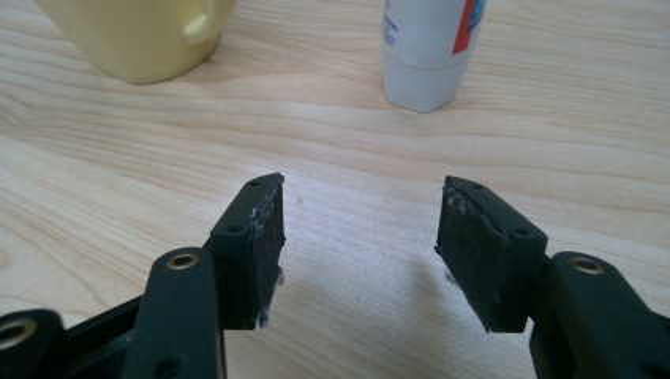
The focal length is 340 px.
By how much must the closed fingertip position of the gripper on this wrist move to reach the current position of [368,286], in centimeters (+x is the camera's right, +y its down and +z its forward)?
(0.3, 2.6, 0.3)

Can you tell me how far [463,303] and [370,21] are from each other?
162mm

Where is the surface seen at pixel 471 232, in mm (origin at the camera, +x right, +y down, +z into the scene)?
(33, 11, 83)

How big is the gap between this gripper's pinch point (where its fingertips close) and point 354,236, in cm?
1.7

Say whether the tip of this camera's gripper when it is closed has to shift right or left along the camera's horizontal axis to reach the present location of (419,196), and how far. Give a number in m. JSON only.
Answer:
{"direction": "right", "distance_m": 0.024}

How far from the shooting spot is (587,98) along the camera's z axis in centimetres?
15.8

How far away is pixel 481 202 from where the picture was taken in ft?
0.269

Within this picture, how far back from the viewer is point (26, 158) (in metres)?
0.153

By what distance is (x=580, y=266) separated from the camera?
65 millimetres

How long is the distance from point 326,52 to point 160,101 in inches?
3.48

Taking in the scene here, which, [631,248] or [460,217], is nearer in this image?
[460,217]

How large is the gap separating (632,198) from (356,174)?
0.346 ft

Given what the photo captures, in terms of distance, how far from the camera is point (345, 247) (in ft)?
0.406

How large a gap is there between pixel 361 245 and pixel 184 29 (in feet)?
0.430

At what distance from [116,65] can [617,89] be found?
0.789 feet

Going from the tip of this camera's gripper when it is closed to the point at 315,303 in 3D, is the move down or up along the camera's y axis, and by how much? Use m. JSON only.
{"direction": "down", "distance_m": 0.031}

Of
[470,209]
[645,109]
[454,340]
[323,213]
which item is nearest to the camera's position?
[470,209]

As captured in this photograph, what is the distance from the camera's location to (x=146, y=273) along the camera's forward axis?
122 mm

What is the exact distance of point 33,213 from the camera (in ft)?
0.451

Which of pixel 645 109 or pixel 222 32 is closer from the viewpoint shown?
pixel 645 109

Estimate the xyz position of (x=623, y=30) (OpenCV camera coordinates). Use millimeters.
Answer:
(156, -85, 184)

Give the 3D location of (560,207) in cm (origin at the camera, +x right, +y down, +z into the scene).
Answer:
(8.5, 0.7, 12.9)

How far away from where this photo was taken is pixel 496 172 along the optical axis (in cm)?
13.8

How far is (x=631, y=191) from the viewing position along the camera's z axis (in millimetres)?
131

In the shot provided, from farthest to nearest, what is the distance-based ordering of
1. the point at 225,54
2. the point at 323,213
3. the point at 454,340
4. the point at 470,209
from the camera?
the point at 225,54 > the point at 323,213 > the point at 454,340 > the point at 470,209

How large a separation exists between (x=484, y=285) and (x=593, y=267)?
0.021 metres

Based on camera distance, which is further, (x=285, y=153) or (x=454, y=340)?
(x=285, y=153)
